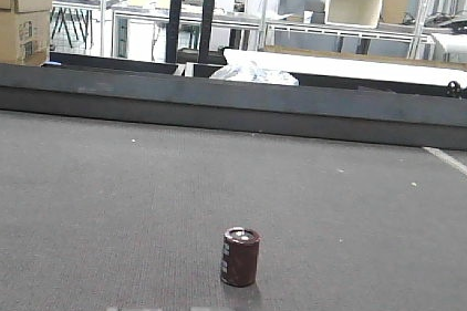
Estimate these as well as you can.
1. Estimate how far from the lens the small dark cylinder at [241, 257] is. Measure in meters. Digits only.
0.442
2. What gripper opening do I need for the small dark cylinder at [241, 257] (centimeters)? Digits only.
2.9
